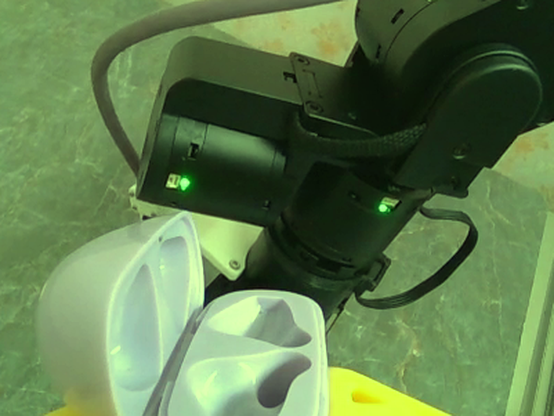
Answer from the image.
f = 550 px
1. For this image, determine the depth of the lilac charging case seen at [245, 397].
About 7.5cm from the camera.
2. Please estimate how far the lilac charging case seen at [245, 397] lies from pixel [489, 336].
Somewhere around 44.1cm.
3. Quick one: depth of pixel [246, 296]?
Pixel [246, 296] sits about 9.5cm away.
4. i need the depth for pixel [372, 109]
Close to 21.9cm.
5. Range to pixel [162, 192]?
It's about 21.3cm away.
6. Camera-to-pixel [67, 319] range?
I'd estimate 6.3cm.
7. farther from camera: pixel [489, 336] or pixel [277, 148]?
Pixel [489, 336] is farther.
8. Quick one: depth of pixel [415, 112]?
It's about 19.2cm away.
